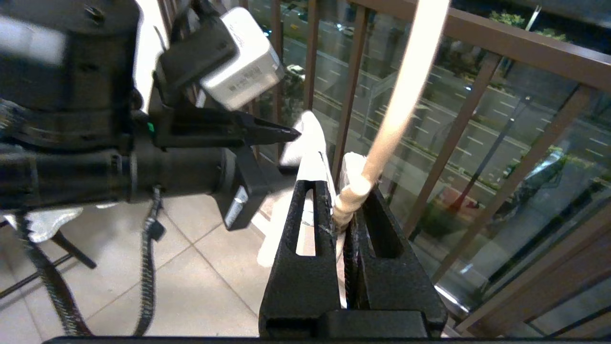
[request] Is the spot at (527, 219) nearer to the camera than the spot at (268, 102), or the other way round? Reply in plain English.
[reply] It looks like the spot at (527, 219) is nearer.
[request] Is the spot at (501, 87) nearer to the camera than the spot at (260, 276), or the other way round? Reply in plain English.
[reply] It looks like the spot at (501, 87) is nearer.
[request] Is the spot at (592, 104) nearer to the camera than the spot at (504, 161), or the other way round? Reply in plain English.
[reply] It looks like the spot at (592, 104) is nearer.
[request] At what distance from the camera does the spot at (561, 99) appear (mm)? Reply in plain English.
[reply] The camera is 445 mm from the spot at (561, 99).
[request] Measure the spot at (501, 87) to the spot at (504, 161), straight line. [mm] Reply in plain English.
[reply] That's roughly 140 mm.
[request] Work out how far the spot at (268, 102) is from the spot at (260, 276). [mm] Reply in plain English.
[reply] My estimate is 731 mm.
